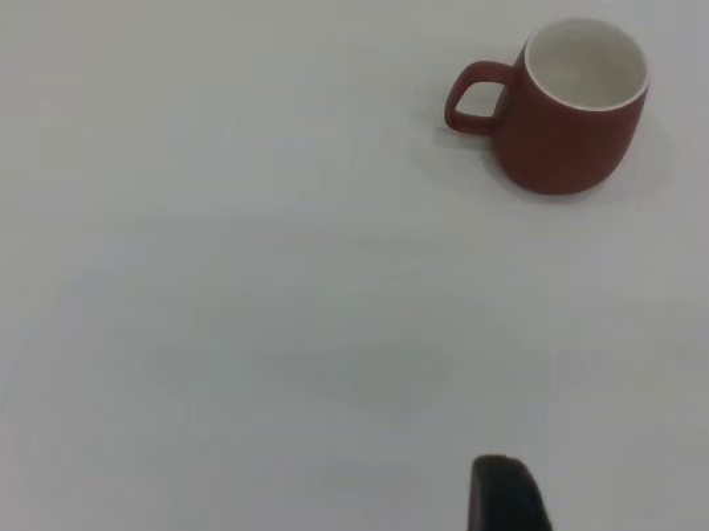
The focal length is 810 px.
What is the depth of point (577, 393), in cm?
50.3
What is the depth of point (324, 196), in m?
0.561
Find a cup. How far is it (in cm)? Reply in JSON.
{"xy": [562, 126], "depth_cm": 50.5}
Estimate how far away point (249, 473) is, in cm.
47.5
